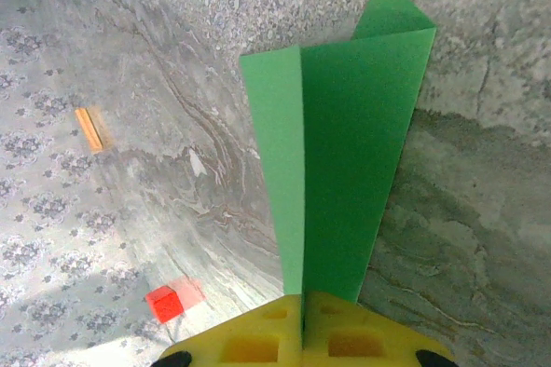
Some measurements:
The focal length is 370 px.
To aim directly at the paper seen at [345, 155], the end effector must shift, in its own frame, up.
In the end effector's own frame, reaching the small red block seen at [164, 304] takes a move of 168 mm to the left, 267 mm down and 270 mm forward.
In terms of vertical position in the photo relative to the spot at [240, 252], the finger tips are further down.
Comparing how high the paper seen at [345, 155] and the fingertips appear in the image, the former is higher.
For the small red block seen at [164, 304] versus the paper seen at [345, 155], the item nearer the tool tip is the paper.
